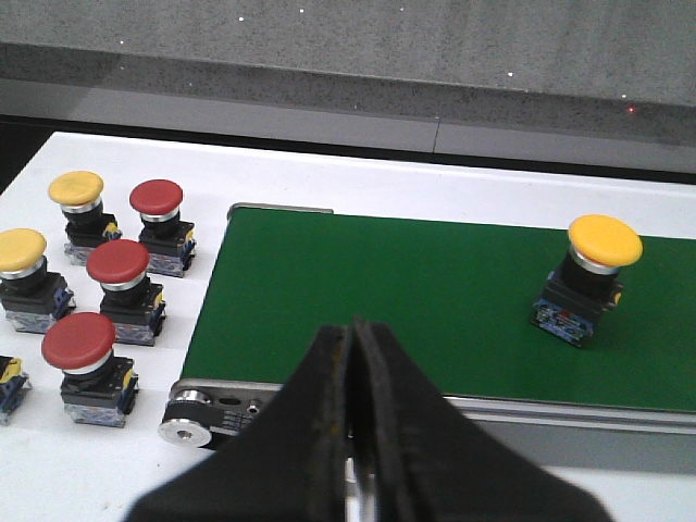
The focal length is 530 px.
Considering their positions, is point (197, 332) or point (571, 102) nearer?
point (197, 332)

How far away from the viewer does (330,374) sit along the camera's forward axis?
92mm

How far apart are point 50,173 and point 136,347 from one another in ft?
0.79

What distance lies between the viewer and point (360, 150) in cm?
58.7

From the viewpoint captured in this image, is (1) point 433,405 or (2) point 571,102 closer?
(1) point 433,405

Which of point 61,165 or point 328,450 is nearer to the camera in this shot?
point 328,450

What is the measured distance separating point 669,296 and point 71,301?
1.401 feet

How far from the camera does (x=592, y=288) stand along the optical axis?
0.31 m

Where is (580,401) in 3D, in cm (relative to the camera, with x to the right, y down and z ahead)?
(12.9, 9.2, 30.1)

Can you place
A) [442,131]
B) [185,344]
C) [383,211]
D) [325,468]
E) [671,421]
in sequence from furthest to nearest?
[442,131] → [383,211] → [185,344] → [671,421] → [325,468]

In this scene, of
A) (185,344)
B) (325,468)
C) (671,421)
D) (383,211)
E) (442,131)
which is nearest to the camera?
(325,468)

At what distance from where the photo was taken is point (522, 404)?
0.983 feet

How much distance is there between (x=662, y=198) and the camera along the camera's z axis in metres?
0.56

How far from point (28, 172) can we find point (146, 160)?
108 mm

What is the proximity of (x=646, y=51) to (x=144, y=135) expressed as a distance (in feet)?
1.88

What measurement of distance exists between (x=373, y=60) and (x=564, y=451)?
392 millimetres

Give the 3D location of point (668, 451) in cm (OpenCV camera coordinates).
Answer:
(19.6, 13.2, 33.0)

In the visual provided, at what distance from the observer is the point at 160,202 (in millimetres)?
393

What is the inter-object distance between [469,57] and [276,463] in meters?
0.56

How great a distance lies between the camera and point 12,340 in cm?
38.5

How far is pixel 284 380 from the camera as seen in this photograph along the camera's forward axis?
298mm

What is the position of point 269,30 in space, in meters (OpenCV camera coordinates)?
(-0.087, -0.224, 0.582)

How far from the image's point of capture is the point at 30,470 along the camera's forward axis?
1.048 ft
